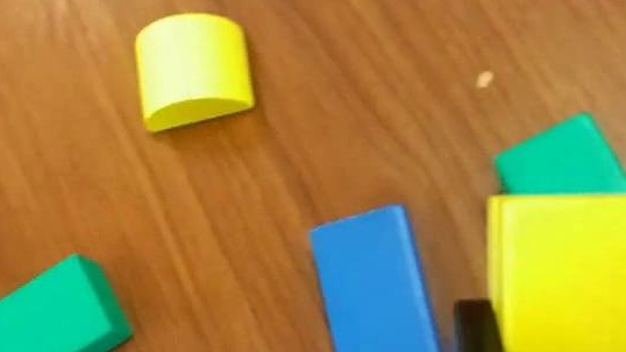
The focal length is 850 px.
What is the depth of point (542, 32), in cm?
27.5
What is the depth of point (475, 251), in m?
0.261
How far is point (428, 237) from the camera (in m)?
0.264
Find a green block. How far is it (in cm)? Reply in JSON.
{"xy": [54, 325], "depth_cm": 25.6}
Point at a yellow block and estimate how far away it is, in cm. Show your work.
Position in the image: (187, 46)
Endpoints: (138, 77), (246, 60)
Size in the image = sqrt((246 - 138)^2 + (77 - 60)^2) = 109 px
Actual size: about 3.5 cm
Depth = focal length * actual size / size in the image = 850 * 3.5 / 109 = 27.3 cm
